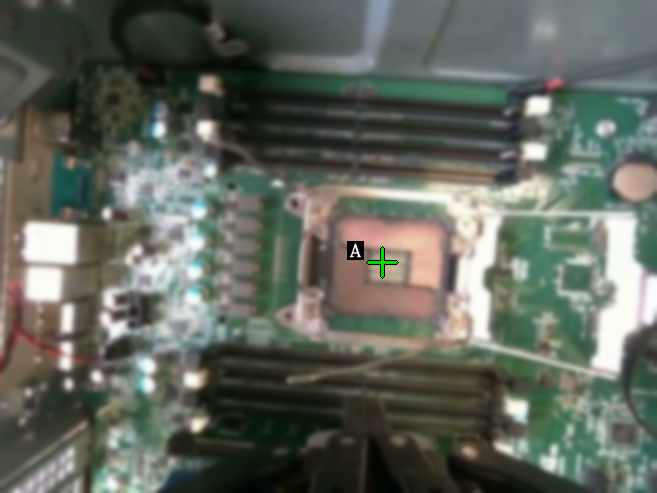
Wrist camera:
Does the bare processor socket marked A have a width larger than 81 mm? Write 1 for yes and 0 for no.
0

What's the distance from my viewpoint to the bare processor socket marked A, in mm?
Maybe 199 mm.

